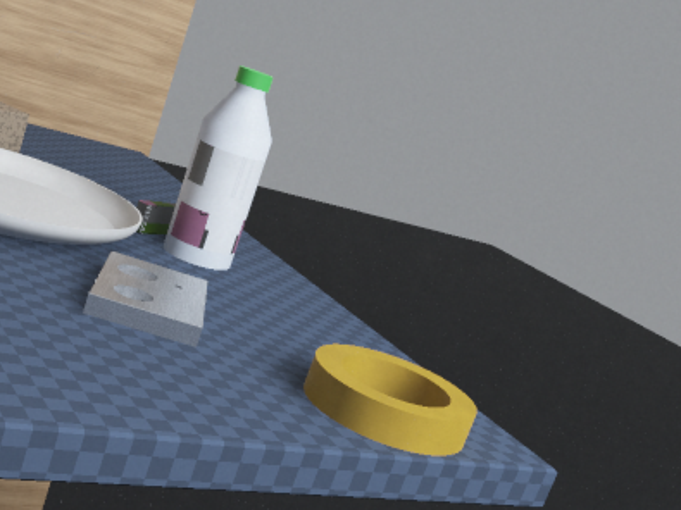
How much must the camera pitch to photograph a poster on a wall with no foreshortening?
11°

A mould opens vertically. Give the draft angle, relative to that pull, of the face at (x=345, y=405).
0°

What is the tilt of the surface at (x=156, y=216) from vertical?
0°

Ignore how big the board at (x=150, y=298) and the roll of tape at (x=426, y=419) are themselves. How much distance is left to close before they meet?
2.9 inches

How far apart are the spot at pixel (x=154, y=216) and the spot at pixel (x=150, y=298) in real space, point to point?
9.3 inches

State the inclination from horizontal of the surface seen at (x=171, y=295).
0°

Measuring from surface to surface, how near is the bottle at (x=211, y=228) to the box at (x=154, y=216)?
0.8 inches

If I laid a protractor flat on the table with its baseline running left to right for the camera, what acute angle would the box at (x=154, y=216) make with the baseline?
56°

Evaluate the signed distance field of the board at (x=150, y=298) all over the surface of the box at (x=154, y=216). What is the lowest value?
5.6 inches

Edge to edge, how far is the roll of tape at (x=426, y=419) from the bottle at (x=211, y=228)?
8.3 inches

